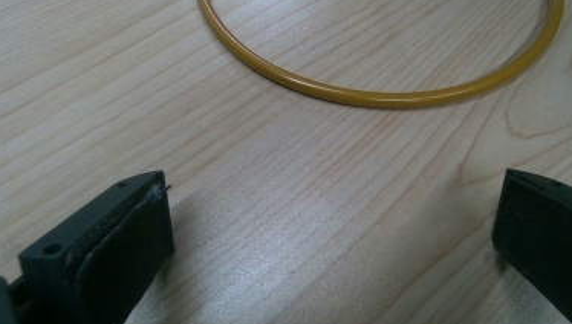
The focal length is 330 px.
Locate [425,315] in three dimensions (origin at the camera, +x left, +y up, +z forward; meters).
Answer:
(-0.038, -0.042, 0.089)

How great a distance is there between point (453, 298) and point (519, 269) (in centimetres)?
2.0

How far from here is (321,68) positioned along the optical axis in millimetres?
129

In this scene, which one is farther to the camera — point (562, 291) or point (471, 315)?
point (471, 315)

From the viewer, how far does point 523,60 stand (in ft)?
0.396

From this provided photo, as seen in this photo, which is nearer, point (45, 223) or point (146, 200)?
point (146, 200)

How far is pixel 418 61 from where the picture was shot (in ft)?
0.420

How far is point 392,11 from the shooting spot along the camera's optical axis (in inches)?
5.54

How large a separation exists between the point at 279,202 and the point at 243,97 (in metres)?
0.044

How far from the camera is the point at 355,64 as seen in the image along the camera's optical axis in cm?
12.9

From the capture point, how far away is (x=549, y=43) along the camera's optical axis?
0.426ft

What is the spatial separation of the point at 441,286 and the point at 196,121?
0.313ft

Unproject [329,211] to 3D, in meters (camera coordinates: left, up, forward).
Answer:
(-0.014, -0.015, 0.103)

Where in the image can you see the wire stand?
(378, 95)

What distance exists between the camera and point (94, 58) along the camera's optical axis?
0.449 feet

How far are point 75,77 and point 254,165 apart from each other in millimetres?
83

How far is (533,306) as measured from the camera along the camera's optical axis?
0.084 meters

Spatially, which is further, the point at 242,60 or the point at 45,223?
the point at 242,60
